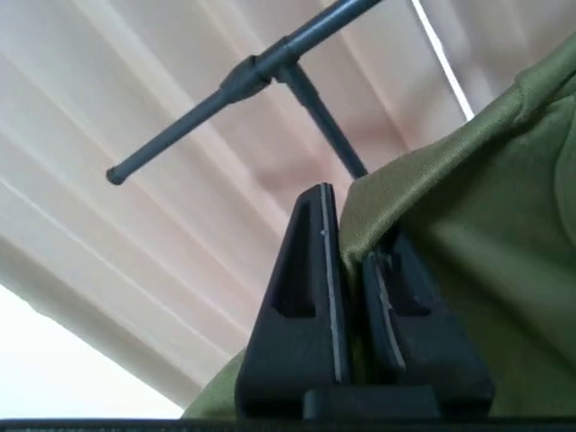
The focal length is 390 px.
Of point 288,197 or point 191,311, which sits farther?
point 191,311

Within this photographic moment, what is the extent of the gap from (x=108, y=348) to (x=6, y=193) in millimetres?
542

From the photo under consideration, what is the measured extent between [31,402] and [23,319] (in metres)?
0.330

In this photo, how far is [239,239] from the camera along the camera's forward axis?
0.950 meters

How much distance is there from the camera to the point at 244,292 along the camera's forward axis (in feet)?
3.537

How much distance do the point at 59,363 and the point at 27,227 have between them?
443 mm

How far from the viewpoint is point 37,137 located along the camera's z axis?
787 mm

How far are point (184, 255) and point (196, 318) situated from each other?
244 mm

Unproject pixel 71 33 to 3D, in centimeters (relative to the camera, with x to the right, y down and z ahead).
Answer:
(-37.1, -31.4, 68.5)

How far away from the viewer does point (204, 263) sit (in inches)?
40.59

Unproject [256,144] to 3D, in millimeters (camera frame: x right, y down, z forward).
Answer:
(-61, -135, 741)

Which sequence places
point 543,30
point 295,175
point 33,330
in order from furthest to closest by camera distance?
point 33,330, point 295,175, point 543,30

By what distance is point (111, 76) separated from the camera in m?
0.729

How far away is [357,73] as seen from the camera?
0.656 m

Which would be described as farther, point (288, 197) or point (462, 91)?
point (288, 197)

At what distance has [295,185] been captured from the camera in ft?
2.610

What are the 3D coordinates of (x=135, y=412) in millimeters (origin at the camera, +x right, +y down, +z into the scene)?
(-487, 624, 1260)

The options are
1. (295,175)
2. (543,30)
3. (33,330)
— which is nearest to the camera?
(543,30)

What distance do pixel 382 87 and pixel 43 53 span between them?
23.10 inches

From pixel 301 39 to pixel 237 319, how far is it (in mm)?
938

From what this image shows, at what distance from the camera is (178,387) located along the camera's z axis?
1.330 metres

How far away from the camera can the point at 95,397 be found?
47.88 inches

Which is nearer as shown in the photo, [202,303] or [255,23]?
[255,23]
